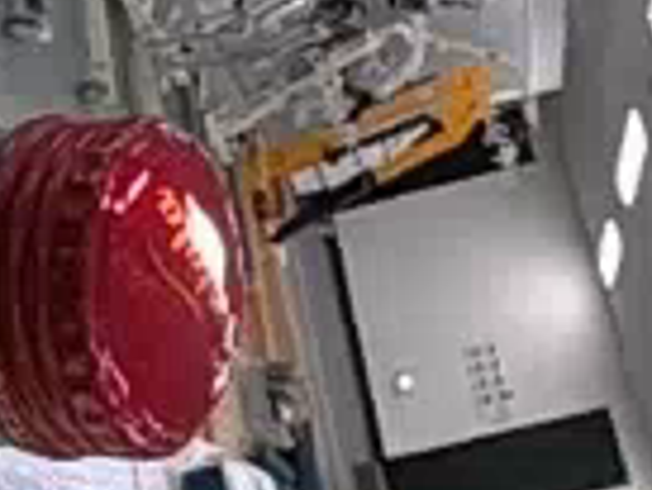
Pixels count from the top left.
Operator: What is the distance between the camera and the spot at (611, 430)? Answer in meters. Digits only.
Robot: 9.646
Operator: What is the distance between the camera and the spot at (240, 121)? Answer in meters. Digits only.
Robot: 5.521
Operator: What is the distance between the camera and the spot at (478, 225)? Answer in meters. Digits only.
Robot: 10.343
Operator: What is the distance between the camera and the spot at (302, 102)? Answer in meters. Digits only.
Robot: 5.970
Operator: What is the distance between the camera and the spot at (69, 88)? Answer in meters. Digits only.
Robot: 3.565
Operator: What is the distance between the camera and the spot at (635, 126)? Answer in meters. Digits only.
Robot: 7.397
